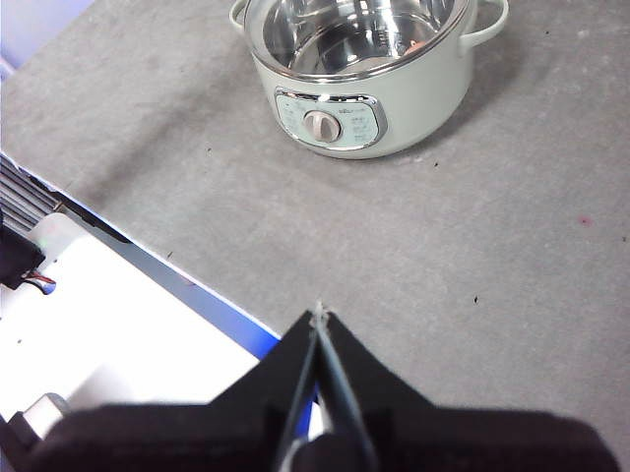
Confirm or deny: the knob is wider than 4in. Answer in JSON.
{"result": false}
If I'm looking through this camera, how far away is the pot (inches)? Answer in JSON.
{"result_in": 15.9}
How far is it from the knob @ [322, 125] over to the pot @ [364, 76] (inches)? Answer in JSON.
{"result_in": 2.5}
